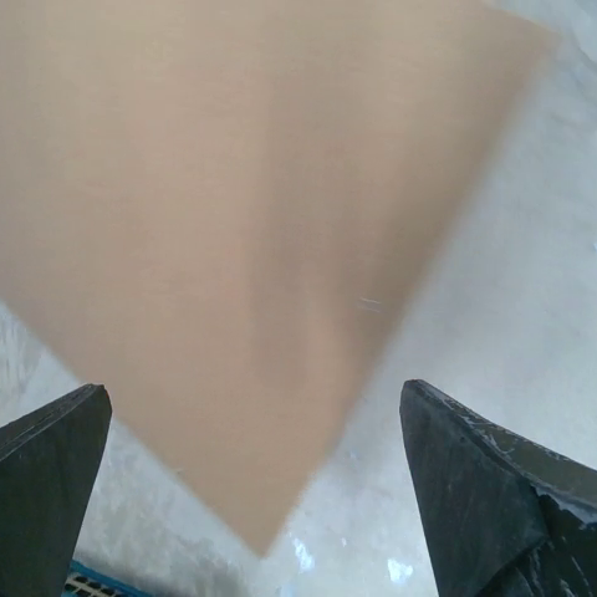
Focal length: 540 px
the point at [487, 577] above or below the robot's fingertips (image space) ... below
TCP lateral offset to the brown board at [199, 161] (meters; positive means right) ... -0.059
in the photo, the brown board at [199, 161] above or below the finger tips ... above
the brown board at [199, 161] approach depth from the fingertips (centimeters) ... 29.3
